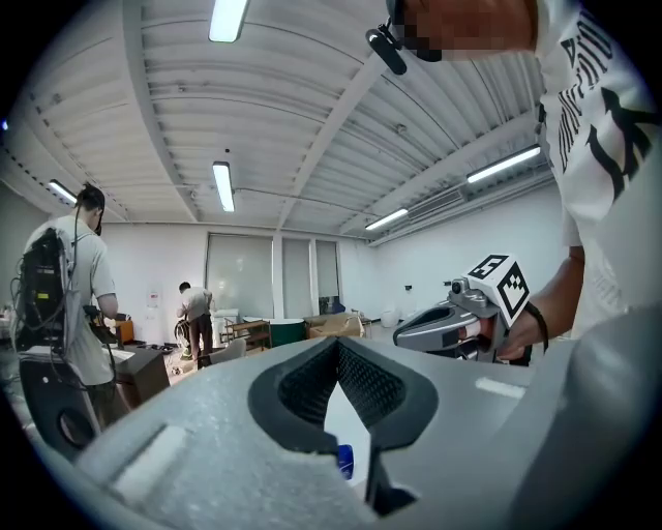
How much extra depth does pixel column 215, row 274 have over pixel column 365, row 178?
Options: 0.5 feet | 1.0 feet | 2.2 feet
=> 2.2 feet
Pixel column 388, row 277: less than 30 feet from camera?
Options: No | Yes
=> Yes
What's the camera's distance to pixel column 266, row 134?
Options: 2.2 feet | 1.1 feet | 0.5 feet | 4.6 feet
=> 4.6 feet
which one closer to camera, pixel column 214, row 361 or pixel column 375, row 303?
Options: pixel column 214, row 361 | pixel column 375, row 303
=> pixel column 214, row 361
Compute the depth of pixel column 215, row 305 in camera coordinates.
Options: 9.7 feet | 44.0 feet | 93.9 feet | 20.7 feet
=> 9.7 feet
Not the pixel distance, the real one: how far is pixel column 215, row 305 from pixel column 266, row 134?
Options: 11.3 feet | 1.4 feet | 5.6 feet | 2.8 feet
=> 11.3 feet
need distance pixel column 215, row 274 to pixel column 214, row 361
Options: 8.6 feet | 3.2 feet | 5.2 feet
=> 8.6 feet
